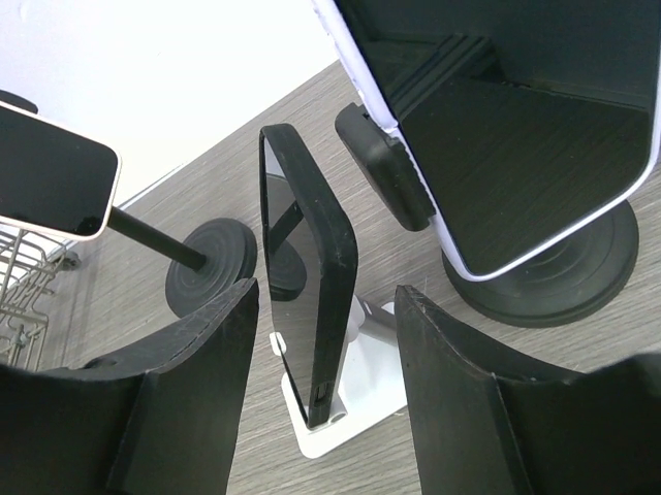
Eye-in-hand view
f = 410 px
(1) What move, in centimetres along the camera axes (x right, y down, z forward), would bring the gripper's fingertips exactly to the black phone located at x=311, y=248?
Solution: (-0.4, -1.8, -2.5)
